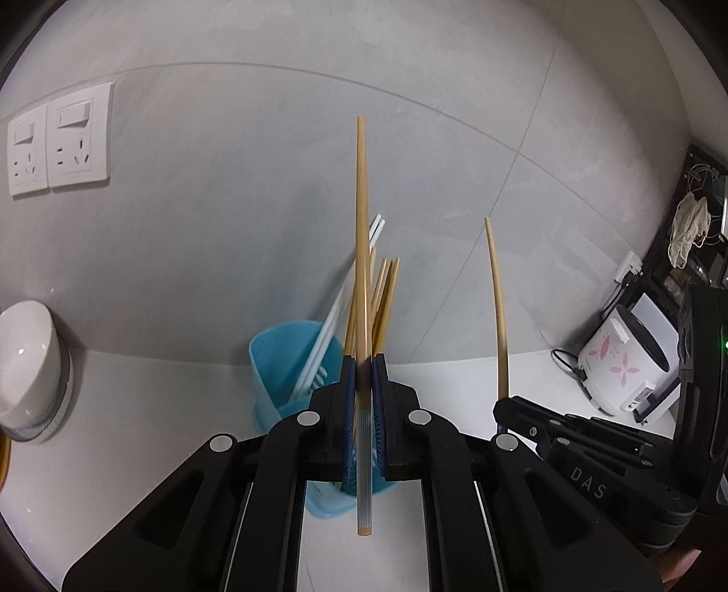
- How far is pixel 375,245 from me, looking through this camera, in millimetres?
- 269 mm.
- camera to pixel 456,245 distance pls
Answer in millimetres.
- 294 mm.
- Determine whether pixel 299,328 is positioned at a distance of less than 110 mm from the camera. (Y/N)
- N.
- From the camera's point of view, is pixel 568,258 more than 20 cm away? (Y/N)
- Y.
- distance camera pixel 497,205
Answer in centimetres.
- 27.0 cm.
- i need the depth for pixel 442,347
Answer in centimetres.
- 42.0 cm.
